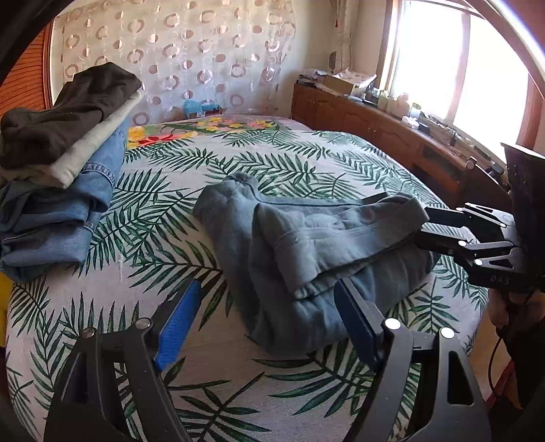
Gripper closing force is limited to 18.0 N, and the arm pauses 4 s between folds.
1. Can you tell me whether the long wooden cabinet at [381, 125] or the pants at [307, 244] is closer to the camera?
the pants
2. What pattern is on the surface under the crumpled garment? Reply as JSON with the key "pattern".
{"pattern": "green leaves"}
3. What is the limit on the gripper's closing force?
18.0 N
4. Please tell me the depth of the bed at [217, 159] as seen from the camera. Round it.
27 centimetres
5. how far away is the surface at [299, 220] from the camera in this shot
Round it.
13 centimetres
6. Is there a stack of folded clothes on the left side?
Yes, there is.
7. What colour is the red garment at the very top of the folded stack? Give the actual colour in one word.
Brown
